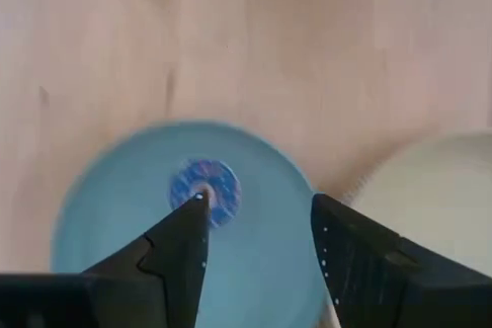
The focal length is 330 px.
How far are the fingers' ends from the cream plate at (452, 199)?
Estimated at 20.4 cm.
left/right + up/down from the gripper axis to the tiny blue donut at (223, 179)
The gripper should go 1.3 cm to the left and 3.5 cm down.
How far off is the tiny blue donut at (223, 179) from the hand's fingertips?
11.8 cm.
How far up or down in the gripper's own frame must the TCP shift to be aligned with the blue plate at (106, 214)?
In the gripper frame, the vertical correction needed to align with the blue plate at (106, 214) is 5.6 cm down.
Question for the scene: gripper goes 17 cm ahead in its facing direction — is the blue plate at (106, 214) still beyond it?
no
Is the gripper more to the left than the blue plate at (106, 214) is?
no
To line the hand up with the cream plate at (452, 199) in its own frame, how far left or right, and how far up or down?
To line the gripper up with the cream plate at (452, 199) in its own frame, it should move 15.6 cm to the right and 5.4 cm down.
